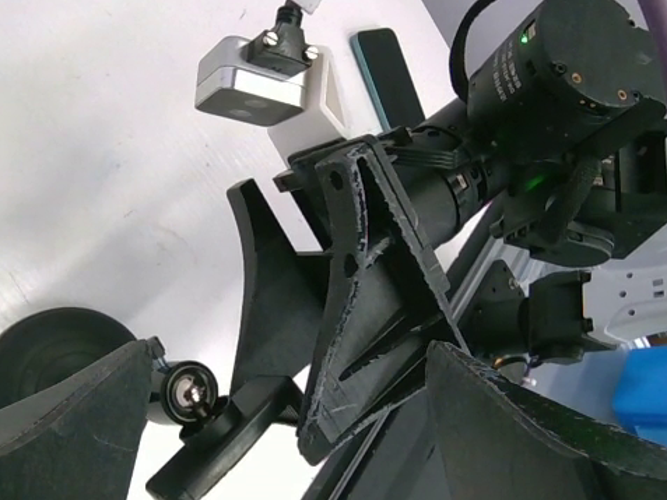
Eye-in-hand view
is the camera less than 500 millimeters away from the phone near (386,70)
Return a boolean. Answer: False
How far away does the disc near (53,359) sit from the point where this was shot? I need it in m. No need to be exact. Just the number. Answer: 0.33
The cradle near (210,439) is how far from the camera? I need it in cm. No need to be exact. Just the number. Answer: 21
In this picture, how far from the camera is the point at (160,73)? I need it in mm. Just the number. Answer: 447
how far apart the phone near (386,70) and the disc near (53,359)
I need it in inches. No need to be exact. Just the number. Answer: 19
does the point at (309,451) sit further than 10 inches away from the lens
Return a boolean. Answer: False
